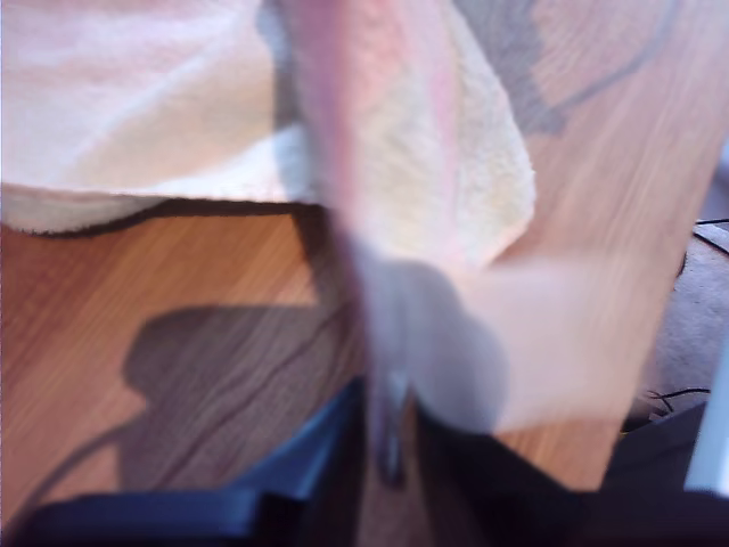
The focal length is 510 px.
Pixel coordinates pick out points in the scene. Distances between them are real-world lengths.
dist the spot at (384,342) to the spot at (378,339)?
Somewhere around 0.2 centimetres.
quick q: the spot at (378,339) under 10 centimetres from the cam? (Y/N)
N
Which one is deeper in the image, the spot at (384,342) or the spot at (195,89)?
That would be the spot at (195,89).
depth from camera for the spot at (23,34)
Estimated at 22.0 centimetres.
Judging from the image, how far is the spot at (406,501) from the spot at (414,197)?
Roughly 9.7 centimetres.
Can you tell me whether the spot at (661,282) or the spot at (406,501) is closer to the camera?
That's the spot at (406,501).
